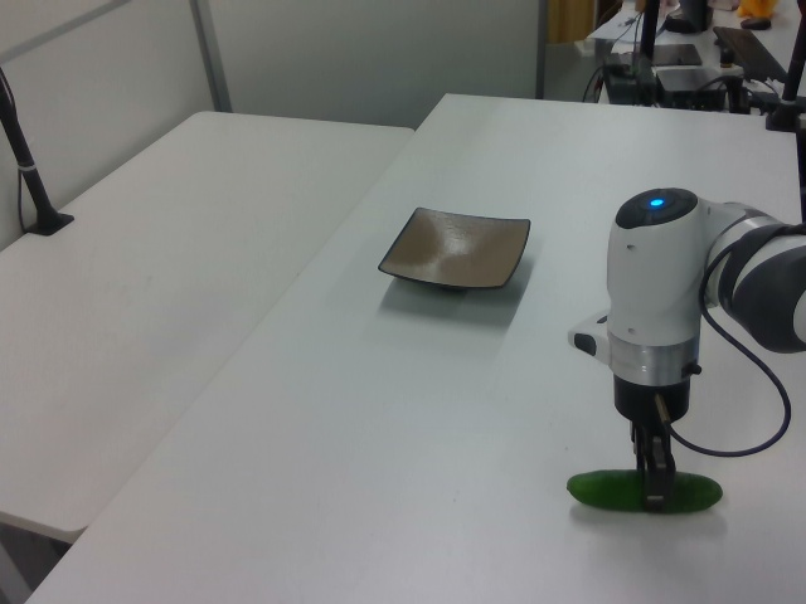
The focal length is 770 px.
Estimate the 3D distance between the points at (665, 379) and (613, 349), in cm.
5.6
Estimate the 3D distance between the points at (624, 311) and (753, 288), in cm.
11.8
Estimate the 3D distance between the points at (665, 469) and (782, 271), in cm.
23.9
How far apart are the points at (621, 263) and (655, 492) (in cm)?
26.3
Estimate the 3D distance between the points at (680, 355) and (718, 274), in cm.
8.4
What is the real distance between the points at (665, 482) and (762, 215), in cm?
28.0
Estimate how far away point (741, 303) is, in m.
0.669
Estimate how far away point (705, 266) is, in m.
0.717
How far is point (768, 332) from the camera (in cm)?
65.1
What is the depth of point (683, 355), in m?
0.730
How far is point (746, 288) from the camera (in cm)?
66.2
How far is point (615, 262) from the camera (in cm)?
71.0
